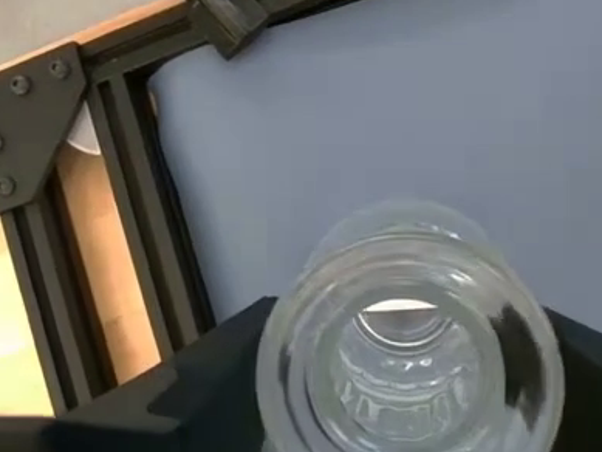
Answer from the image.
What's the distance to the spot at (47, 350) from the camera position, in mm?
Roughly 235mm from the viewpoint.
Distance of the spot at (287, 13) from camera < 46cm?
Yes.
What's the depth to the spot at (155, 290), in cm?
Roughly 22.6cm from the viewpoint.
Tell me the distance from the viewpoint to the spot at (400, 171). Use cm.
Roughly 21.6cm from the viewpoint.
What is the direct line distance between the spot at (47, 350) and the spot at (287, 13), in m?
The distance is about 0.186m.
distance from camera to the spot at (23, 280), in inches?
Approximately 9.4in.
